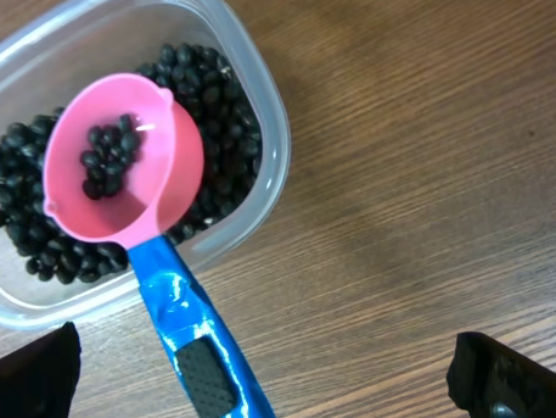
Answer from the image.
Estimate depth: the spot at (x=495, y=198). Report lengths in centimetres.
The spot at (x=495, y=198) sits 20.2 cm from the camera.

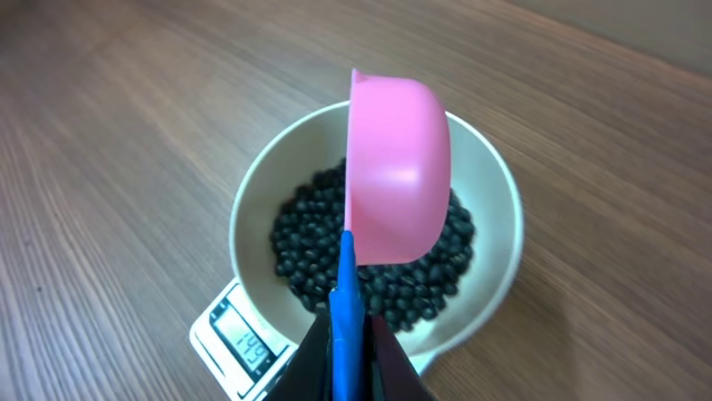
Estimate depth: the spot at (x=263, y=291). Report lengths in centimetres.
The spot at (x=263, y=291) sits 21.7 cm from the camera.

